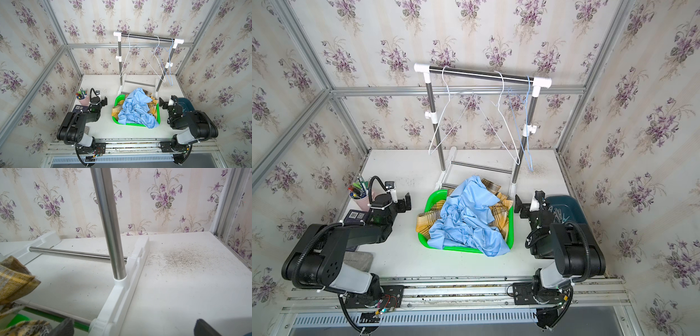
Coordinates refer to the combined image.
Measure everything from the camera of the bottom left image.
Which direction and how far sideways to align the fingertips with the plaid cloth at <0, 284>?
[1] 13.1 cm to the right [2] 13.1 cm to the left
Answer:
2
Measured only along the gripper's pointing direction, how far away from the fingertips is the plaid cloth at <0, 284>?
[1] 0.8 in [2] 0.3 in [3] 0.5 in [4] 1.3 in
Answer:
4
